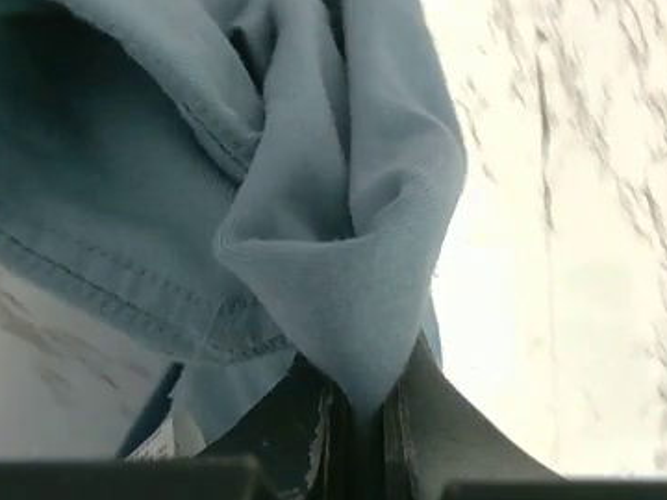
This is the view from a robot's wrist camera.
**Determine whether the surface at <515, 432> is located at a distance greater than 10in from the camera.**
Yes

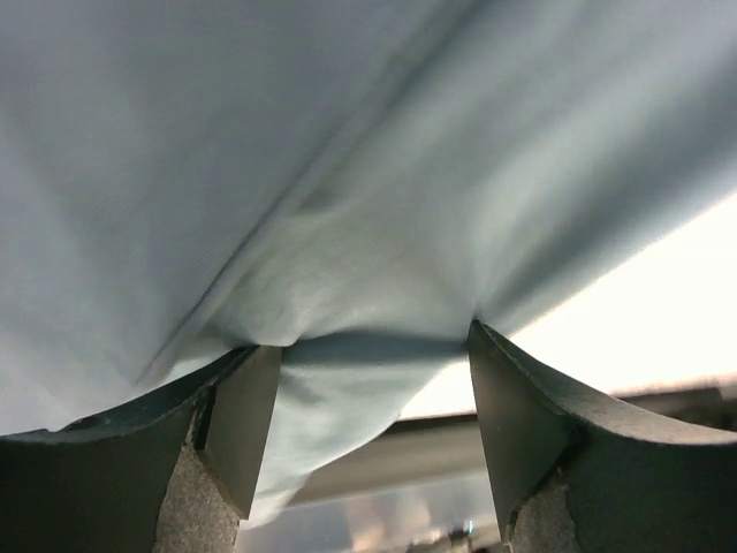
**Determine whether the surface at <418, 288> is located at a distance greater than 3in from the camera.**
Yes

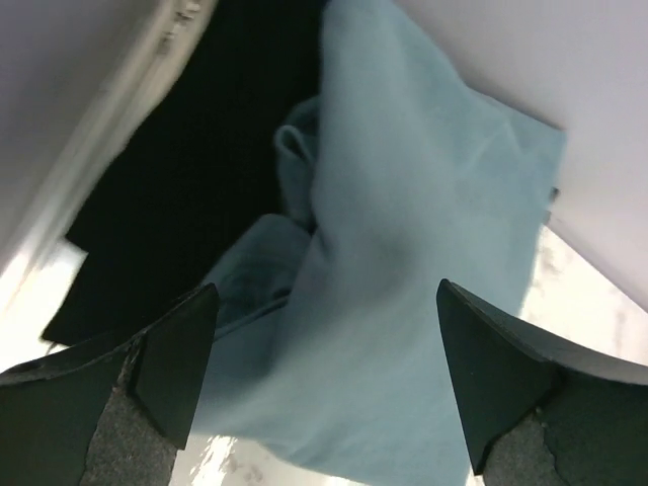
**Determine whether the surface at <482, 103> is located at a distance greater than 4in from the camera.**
Yes

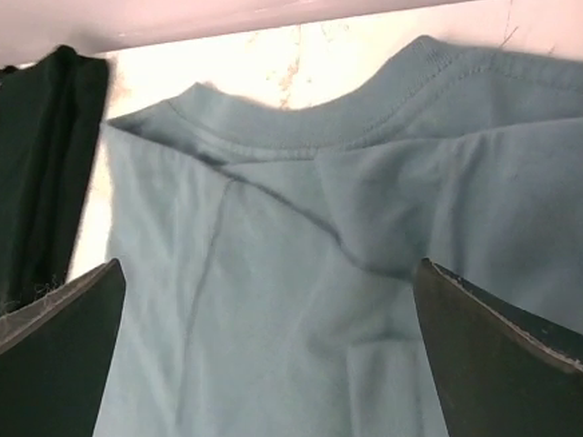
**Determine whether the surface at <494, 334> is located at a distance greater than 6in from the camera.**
No

